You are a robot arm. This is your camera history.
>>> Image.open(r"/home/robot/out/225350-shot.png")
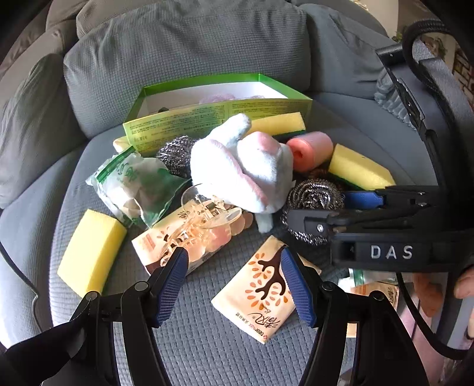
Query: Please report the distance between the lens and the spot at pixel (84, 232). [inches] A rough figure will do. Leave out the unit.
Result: 6
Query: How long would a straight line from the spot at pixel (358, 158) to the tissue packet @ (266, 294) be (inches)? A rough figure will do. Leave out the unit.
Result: 8
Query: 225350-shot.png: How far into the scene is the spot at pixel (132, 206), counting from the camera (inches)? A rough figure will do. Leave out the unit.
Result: 6
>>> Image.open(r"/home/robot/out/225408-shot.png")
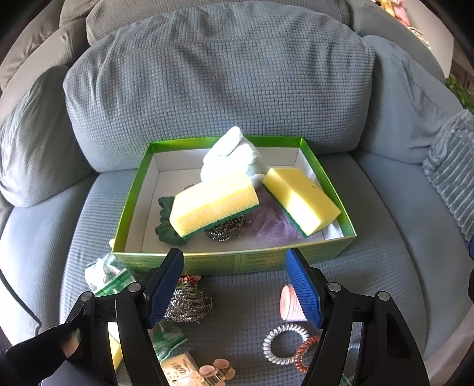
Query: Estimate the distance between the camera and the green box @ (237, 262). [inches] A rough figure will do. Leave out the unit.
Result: 7
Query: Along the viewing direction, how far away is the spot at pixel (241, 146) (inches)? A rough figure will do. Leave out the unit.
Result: 10
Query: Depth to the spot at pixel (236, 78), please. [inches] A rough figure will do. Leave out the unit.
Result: 9
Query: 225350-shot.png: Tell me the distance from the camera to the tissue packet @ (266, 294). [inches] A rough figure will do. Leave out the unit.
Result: 5
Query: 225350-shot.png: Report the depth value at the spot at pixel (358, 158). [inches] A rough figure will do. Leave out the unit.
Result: 8
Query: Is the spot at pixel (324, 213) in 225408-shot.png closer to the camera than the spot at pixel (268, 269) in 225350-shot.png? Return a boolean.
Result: False
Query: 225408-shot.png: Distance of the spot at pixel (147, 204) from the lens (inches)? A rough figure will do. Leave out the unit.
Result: 10
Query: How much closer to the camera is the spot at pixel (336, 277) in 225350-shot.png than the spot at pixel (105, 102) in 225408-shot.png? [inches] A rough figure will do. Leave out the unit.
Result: 3
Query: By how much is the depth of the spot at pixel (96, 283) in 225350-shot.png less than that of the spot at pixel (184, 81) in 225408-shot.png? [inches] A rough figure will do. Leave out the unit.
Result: 4
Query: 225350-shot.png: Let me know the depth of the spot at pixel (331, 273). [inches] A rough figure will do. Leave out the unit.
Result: 6
